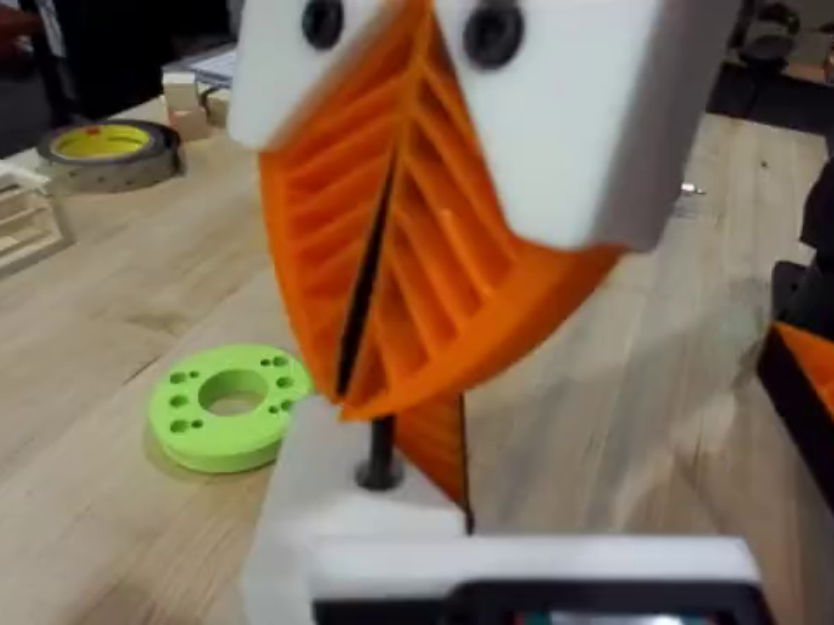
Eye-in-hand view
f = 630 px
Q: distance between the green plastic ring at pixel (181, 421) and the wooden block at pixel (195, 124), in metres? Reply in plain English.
Straight-line distance, the green plastic ring at pixel (181, 421) to the wooden block at pixel (195, 124): 0.426 m.
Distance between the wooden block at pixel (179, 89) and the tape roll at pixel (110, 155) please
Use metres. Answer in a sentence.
The estimated distance from the tape roll at pixel (110, 155) to the wooden block at pixel (179, 89) is 0.103 m.
